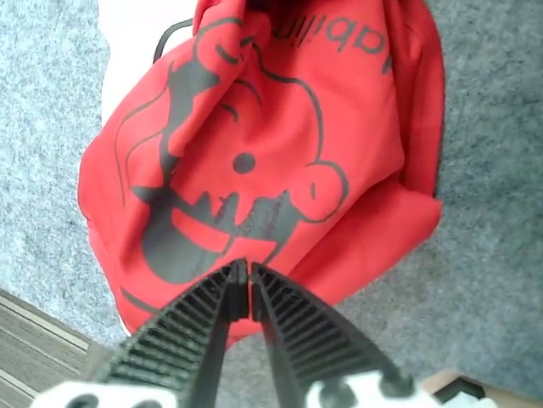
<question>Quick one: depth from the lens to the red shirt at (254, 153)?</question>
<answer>16 cm</answer>
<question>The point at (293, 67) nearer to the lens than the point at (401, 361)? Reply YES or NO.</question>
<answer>YES</answer>
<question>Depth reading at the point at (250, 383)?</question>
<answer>25 cm</answer>
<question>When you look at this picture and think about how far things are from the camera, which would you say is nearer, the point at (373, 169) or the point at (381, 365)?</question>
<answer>the point at (381, 365)</answer>
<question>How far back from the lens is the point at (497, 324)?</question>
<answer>21 cm</answer>
